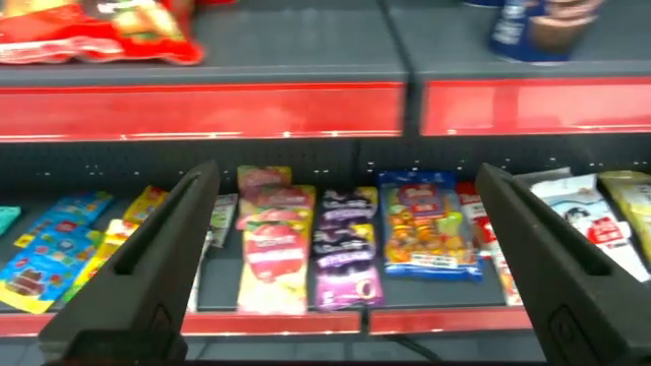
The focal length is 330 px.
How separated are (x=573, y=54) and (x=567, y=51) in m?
0.011

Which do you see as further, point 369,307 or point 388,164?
point 388,164

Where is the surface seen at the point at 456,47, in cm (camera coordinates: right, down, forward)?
(10.4, -11.4, 26.5)

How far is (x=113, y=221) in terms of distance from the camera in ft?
2.068

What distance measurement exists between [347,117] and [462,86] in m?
0.084

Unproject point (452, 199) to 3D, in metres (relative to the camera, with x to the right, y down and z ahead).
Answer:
(0.249, 0.017, 0.658)

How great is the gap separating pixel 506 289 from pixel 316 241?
1.086ft

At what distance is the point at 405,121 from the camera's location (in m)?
0.247

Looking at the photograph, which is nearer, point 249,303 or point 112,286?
point 112,286

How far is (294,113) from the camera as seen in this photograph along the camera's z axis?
9.56 inches

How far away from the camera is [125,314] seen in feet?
0.227

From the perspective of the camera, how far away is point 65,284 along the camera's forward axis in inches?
22.28

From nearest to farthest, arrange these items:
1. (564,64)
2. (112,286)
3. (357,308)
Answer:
(112,286) → (564,64) → (357,308)

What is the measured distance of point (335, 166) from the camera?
0.694 m

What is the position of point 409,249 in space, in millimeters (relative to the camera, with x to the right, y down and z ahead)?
(145, 102, 581)

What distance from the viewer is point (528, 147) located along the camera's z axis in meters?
0.687

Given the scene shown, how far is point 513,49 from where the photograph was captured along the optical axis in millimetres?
248

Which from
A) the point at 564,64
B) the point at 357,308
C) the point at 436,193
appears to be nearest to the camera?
the point at 564,64

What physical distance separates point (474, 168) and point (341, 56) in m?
0.551

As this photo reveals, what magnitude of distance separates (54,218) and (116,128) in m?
0.546

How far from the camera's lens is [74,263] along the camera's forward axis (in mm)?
588

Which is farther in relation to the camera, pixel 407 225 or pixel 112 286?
pixel 407 225

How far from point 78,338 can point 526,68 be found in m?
0.282
